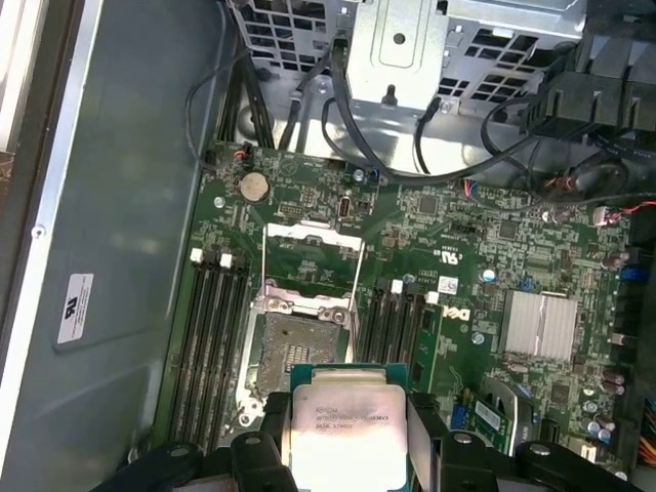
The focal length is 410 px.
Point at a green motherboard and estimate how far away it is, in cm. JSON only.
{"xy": [436, 276], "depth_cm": 28.3}
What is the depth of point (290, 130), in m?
0.31
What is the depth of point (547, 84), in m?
0.22
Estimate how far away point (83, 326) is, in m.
0.18
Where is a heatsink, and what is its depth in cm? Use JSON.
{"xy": [538, 328], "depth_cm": 26.9}
